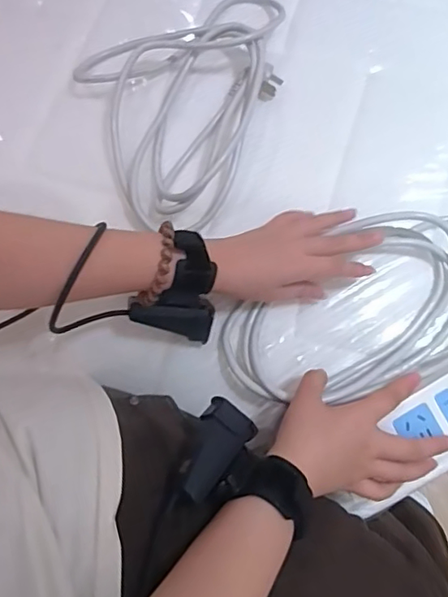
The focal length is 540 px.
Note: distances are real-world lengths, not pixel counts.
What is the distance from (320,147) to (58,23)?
33.7cm

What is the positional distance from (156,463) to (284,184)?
0.294m

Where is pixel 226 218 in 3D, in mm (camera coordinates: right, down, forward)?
(2, -82, 524)

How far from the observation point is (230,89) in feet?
1.815

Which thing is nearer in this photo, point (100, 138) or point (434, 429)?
point (434, 429)

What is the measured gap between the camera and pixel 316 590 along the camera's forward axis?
39.0 centimetres

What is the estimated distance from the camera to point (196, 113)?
21.81 inches

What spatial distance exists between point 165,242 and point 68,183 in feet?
0.598

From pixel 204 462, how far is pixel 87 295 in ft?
0.500

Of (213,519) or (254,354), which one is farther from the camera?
(254,354)

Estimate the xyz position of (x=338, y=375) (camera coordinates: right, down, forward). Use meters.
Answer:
(0.103, 0.065, 0.490)

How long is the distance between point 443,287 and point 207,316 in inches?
8.86

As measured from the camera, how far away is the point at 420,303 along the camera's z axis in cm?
50.4

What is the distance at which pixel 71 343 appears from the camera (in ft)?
1.673

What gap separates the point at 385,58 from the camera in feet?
1.908

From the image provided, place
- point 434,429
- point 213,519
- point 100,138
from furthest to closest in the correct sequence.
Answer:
point 100,138, point 434,429, point 213,519

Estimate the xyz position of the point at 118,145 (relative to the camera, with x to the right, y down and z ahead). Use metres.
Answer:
(-0.110, -0.162, 0.546)

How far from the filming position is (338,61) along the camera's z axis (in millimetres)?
579

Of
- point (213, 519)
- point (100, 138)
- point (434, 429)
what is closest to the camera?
point (213, 519)

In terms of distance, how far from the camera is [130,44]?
575 mm

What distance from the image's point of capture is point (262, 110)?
0.556 meters

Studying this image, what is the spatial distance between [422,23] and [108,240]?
462 mm

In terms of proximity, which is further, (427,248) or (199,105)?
(199,105)
